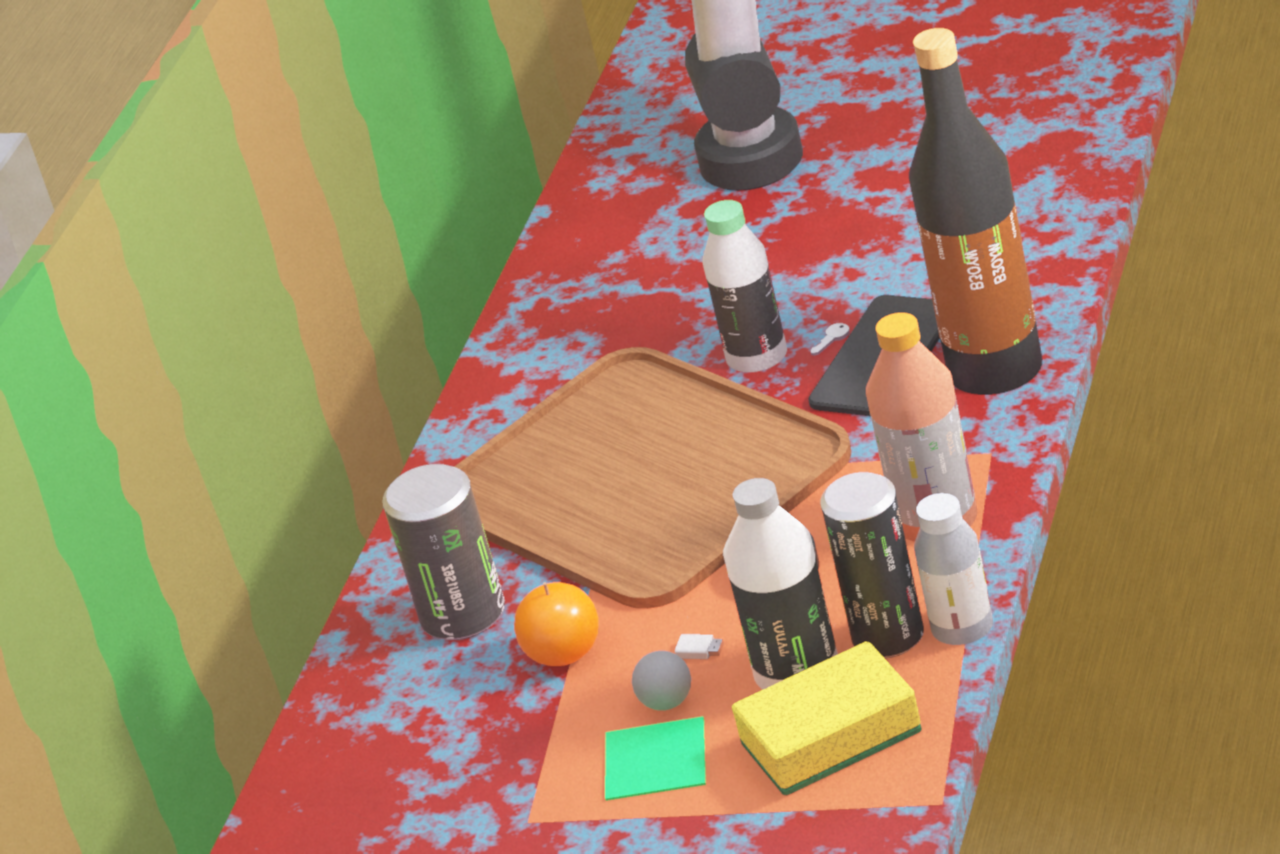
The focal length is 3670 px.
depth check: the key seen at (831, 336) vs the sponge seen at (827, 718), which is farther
the key
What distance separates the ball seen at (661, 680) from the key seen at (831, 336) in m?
0.46 m
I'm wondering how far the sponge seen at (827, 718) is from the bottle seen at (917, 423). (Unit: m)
0.25 m
